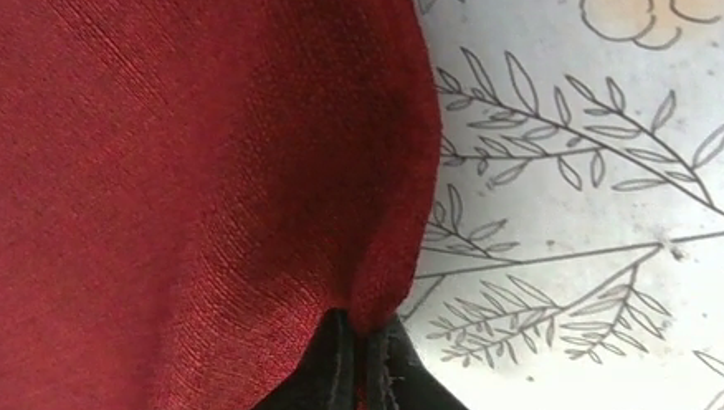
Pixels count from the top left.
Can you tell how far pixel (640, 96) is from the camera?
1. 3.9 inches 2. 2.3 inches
1
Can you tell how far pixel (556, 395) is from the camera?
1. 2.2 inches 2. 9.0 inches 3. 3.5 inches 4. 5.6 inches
4
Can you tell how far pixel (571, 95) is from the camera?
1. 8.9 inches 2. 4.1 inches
2
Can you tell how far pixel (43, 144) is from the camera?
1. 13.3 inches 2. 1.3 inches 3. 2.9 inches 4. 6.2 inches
4
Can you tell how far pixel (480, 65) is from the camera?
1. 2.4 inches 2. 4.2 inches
2
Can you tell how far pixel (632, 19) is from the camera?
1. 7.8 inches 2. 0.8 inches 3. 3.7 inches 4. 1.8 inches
3
